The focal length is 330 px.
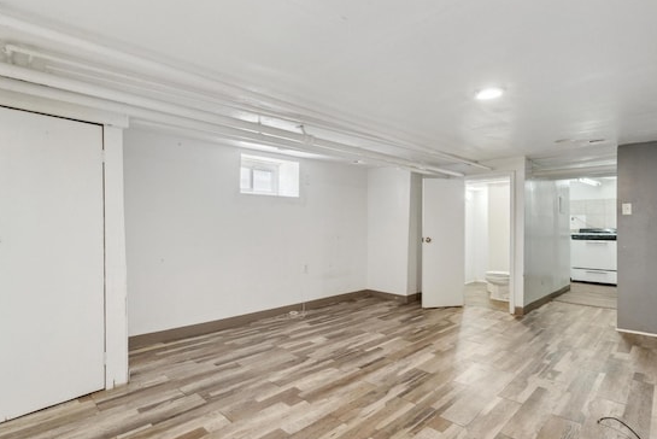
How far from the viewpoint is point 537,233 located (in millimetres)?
5240

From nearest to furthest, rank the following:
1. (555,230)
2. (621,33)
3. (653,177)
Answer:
(621,33) → (653,177) → (555,230)

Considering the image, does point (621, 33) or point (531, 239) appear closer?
point (621, 33)

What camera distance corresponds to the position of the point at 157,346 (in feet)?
11.6

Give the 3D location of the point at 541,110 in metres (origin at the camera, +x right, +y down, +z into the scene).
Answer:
(1.86, -0.95, 2.84)

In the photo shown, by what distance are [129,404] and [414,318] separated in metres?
3.41

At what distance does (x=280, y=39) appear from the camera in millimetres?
1840

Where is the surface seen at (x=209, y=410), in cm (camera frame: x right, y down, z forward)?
(-84, 136, 236)

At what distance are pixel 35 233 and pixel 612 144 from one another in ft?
19.1

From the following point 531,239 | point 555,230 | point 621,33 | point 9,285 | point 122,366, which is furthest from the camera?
point 555,230

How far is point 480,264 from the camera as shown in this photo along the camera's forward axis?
24.8ft

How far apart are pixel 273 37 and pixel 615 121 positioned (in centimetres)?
326

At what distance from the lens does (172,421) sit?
2240mm

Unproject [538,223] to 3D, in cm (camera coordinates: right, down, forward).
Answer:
(343, 7, 530)

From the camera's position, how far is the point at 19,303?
233cm

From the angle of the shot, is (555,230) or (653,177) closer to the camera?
(653,177)

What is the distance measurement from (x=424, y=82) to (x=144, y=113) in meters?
2.20

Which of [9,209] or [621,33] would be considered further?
[9,209]

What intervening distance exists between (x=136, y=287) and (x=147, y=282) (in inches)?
4.3

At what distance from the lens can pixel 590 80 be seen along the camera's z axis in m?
2.22

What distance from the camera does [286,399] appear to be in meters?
2.49

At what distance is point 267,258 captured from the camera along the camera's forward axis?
15.1ft

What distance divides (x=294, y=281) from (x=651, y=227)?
179 inches
